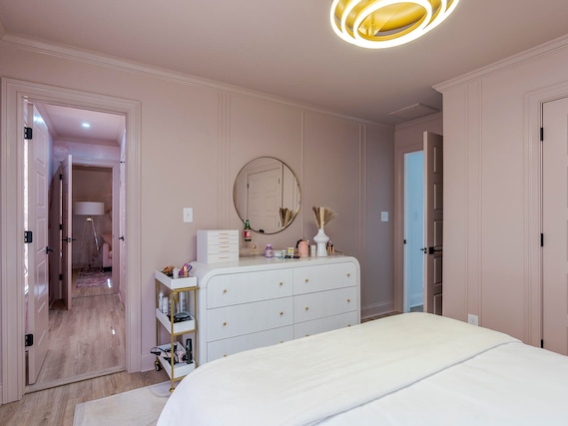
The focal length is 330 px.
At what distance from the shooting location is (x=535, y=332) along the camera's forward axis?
2.50m

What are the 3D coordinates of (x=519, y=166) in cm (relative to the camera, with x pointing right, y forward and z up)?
(179, 259, 36)

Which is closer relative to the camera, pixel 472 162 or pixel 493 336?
pixel 493 336

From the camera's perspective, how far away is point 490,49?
2.46 m

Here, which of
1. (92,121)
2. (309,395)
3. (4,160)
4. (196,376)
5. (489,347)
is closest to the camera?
(309,395)

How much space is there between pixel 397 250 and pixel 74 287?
517 centimetres

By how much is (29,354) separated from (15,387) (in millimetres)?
215

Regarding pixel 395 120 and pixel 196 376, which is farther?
pixel 395 120

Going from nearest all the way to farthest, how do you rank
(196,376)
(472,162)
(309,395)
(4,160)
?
(309,395)
(196,376)
(4,160)
(472,162)

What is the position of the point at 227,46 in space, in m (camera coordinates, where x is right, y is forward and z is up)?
(-0.41, 2.33, 1.18)

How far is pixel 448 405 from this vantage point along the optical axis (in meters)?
1.01

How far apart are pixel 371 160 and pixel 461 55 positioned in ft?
5.64

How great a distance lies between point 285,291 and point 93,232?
607 centimetres

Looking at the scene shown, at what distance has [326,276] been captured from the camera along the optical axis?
2.87m

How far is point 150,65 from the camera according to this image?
2.60m

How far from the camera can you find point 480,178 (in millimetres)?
2820

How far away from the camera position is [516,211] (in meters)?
2.60

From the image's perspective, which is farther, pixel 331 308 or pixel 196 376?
pixel 331 308

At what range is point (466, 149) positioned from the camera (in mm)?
2919

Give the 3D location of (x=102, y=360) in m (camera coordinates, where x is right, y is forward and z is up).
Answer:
(-1.55, 2.76, -1.26)

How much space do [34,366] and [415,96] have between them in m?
3.98

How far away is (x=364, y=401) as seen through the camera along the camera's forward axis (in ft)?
3.33

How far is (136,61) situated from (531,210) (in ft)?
10.5
